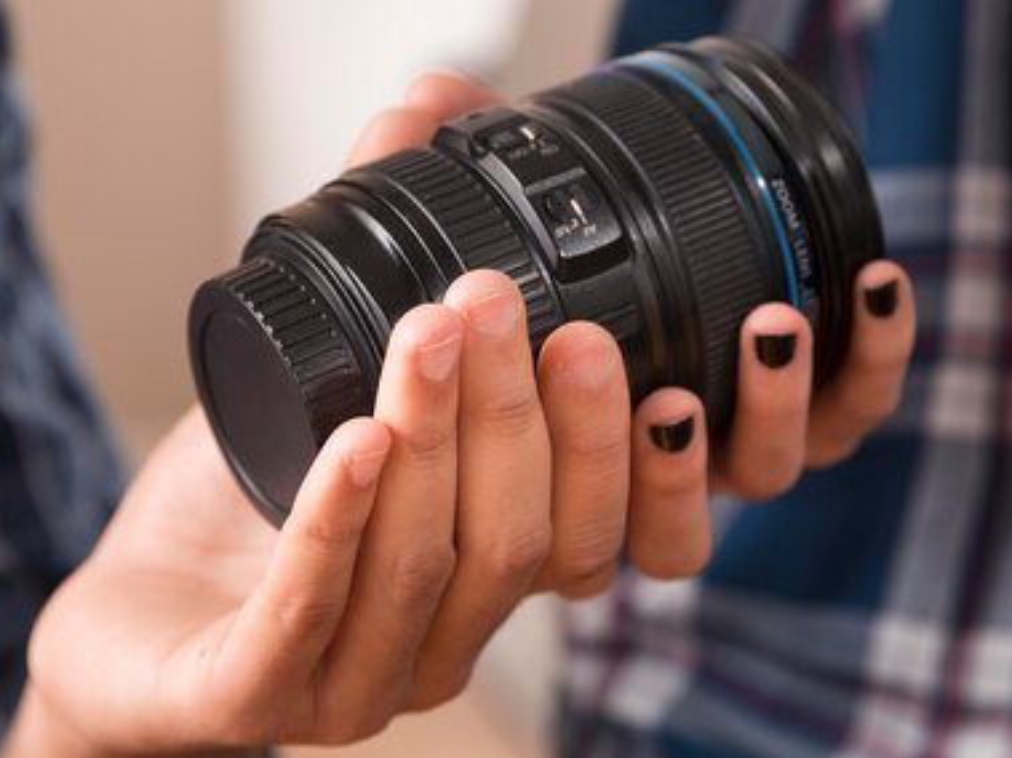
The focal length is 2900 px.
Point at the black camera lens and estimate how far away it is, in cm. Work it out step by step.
Pixel: (570, 236)
Endpoints: (190, 353), (853, 150)
Size in pixels = sqrt((853 - 190)^2 + (353 - 150)^2) = 693 px
Real size: about 12.8 cm
Distance from the camera = focal length * real size / size in pixels = 2900 * 12.8 / 693 = 53.6 cm
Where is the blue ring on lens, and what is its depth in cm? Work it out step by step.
Pixel: (738, 148)
Endpoints: (655, 54), (802, 305)
Size in pixels = sqrt((802 - 655)^2 + (305 - 54)^2) = 291 px
Real size: about 5.7 cm
Distance from the camera = focal length * real size / size in pixels = 2900 * 5.7 / 291 = 56.8 cm
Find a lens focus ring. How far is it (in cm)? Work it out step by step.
Pixel: (690, 217)
Endpoints: (628, 76), (732, 401)
Size in pixels = sqrt((732 - 628)^2 + (401 - 76)^2) = 341 px
Real size: about 6.4 cm
Distance from the camera = focal length * real size / size in pixels = 2900 * 6.4 / 341 = 54.4 cm
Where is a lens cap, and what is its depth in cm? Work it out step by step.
Pixel: (271, 377)
Endpoints: (252, 260), (284, 519)
Size in pixels = sqrt((284 - 252)^2 + (519 - 260)^2) = 261 px
Real size: about 4.7 cm
Distance from the camera = focal length * real size / size in pixels = 2900 * 4.7 / 261 = 52.2 cm
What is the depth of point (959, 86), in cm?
70.0
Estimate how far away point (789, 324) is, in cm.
53.7
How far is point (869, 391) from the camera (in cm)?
57.6
